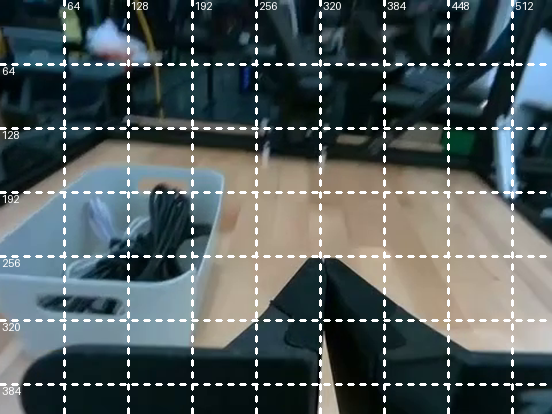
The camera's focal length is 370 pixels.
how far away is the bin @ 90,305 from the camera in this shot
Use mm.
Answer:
280 mm.
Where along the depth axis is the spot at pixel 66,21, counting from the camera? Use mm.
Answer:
2049 mm.
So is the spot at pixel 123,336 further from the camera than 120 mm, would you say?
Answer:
Yep.
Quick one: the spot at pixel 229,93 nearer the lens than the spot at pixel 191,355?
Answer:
Nope.
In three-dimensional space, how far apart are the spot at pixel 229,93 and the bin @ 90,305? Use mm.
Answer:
2925 mm.
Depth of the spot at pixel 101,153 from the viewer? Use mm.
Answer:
685 mm.
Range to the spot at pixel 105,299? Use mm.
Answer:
278 mm.
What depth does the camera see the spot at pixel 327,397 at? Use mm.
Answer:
282 mm.
